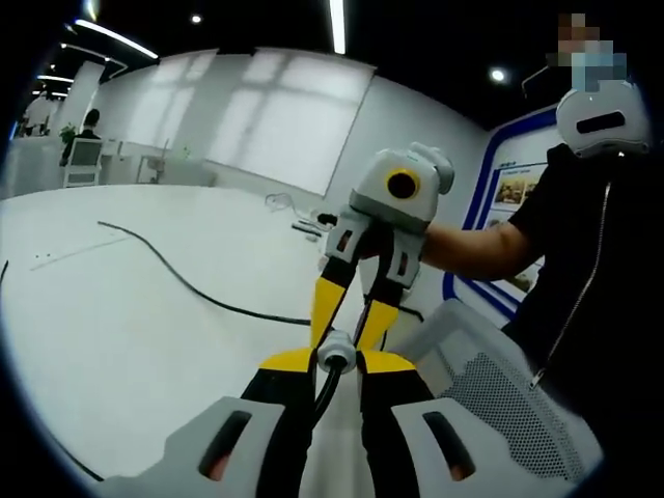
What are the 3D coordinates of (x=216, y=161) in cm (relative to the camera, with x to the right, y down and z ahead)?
(-161.7, -123.5, 249.3)

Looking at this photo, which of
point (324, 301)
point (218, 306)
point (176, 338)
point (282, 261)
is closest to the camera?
point (324, 301)

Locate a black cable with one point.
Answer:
[324, 396]

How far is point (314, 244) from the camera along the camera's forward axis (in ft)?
3.15

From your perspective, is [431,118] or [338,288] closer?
[338,288]

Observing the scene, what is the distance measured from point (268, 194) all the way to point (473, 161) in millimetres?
2625

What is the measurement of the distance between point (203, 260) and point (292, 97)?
2657mm

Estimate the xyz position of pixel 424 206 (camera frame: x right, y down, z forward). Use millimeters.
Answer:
(77, -38, 173)

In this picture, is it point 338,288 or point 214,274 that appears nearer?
point 338,288

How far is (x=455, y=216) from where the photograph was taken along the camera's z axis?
2383 mm

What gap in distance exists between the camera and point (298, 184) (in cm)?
252.0

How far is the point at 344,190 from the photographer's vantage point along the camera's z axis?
2.47m

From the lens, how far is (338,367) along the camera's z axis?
11.0 centimetres

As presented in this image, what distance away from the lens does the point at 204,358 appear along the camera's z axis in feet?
0.69

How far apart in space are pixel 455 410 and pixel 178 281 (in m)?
0.42

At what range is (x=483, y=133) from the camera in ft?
6.77

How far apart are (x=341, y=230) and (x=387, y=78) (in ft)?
9.52

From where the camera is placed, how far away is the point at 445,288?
2384 mm
